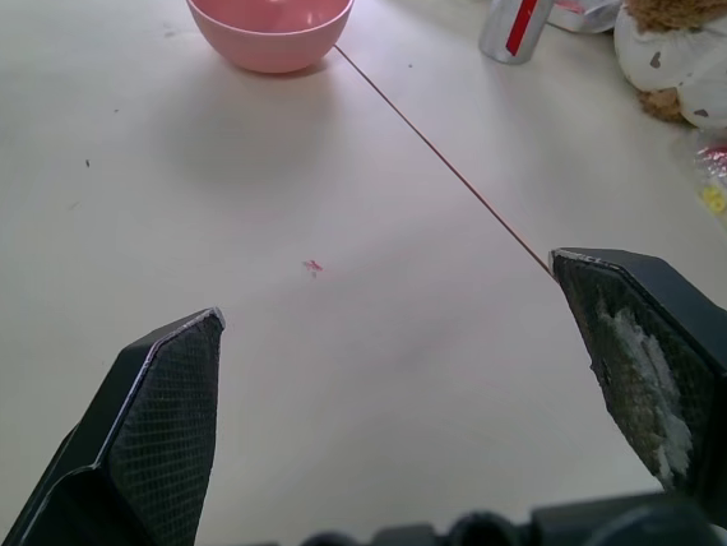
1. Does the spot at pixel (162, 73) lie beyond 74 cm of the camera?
No
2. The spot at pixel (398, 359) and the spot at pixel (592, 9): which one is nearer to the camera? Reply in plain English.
The spot at pixel (398, 359), it seems.
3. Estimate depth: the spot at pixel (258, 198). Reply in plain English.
About 31.4 cm from the camera.
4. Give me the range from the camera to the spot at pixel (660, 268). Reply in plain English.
Somewhere near 7.6 cm.
